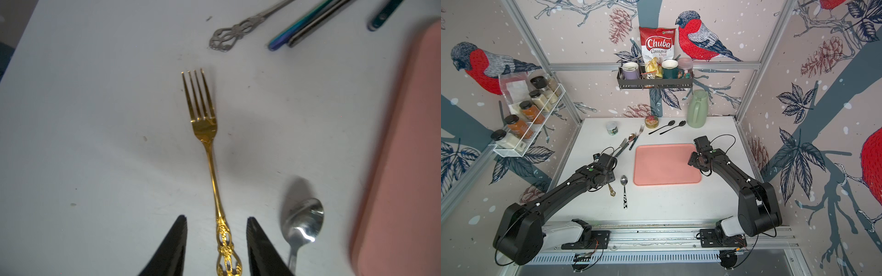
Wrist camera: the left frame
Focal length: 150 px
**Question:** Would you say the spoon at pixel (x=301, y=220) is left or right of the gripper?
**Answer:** right

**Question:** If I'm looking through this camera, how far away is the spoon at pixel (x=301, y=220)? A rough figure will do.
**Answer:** 15 cm

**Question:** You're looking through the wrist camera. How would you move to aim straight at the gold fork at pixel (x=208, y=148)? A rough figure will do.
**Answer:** left: 1 cm and up: 0 cm

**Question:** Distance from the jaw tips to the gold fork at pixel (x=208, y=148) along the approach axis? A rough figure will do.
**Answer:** 8 cm

